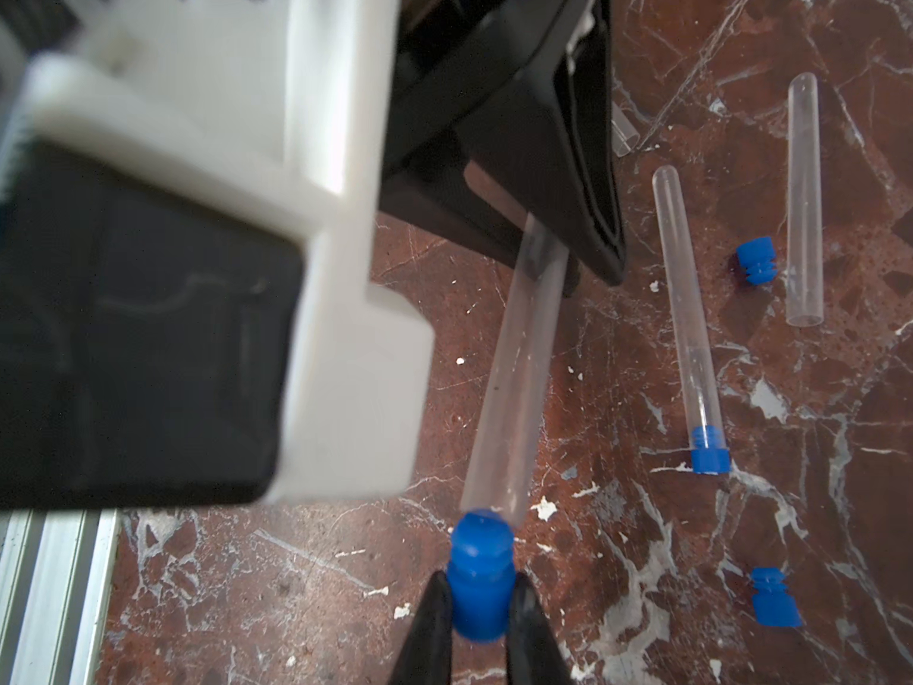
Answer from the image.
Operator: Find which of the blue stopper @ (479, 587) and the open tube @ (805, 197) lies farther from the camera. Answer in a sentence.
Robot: My answer is the open tube.
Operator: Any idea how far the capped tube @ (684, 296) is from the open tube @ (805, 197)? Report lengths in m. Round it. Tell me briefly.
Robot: About 0.09 metres apart.
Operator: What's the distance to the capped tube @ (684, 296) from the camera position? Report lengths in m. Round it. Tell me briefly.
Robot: Estimated at 0.21 metres.
